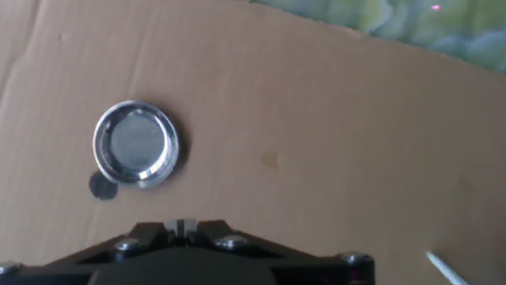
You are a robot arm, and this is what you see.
[INFO] distance camera to the small silver plate: 39.3 cm
[INFO] distance camera to the cardboard sheet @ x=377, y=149: 39.1 cm
[INFO] the small silver plate - width: 6.1 cm
